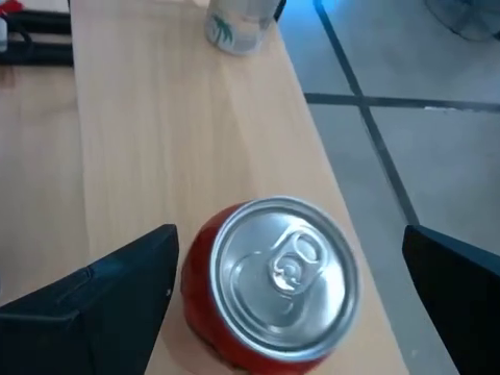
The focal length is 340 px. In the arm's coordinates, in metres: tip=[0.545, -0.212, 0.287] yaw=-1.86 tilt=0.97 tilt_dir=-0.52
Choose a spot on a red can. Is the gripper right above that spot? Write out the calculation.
Red can: pixel (275, 286)
Where the gripper would land: (270, 270)
Offset right in the image ≈ 0.003 m
Offset up in the image ≈ -0.005 m
Image right, in the arm's axes = (cos(yaw), sin(yaw)) = (cos(-1.86), sin(-1.86)) = (-0.285, -0.958)
Image up, in the arm's axes = (-sin(yaw), cos(yaw)) = (0.958, -0.285)
Move = offset right · image right + offset up · image up = 0.003 · (-0.285, -0.958) + (-0.005) · (0.958, -0.285) = (-0.006, -0.001) m
Target = tip + move = (0.545, -0.212) + (-0.006, -0.001) = (0.539, -0.213) m
Distance to move = √((-0.006)² + (-0.001)²) = 0.006 m
Lined up (within 0.02 m)? 0.006 < 0.02, so yes
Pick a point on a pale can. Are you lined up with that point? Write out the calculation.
Pale can: pixel (239, 24)
Where the gripper would land: (270, 270)
Offset right in the image ≈ -0.014 m
Offset up in the image ≈ 0.225 m
Image right, in the arm's axes = (cos(yaw), sin(yaw)) = (cos(-1.86), sin(-1.86)) = (-0.285, -0.958)
Image up, in the arm's axes = (-sin(yaw), cos(yaw)) = (0.958, -0.285)
Move = offset right · image right + offset up · image up = -0.014 · (-0.285, -0.958) + 0.225 · (0.958, -0.285) = (0.220, -0.051) m
Target = tip + move = (0.545, -0.212) + (0.220, -0.051) = (0.765, -0.263) m
Distance to move = √(0.220² + (-0.051)²) = 0.226 m
Lined up (within 0.02 m)? 0.226 ≥ 0.02, so no
